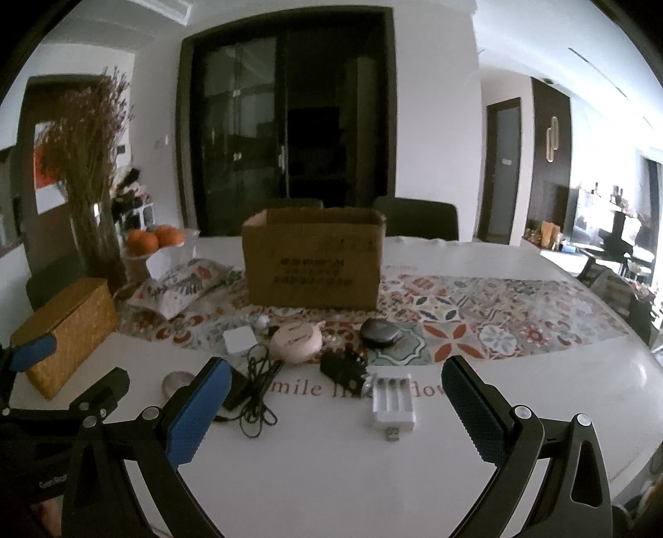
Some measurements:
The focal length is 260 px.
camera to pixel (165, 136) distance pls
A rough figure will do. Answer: Around 1.4 m
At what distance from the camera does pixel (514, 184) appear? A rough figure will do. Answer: Around 2.4 m
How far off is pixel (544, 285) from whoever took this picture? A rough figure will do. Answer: Around 0.5 m
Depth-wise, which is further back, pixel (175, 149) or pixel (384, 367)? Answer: Pixel (175, 149)
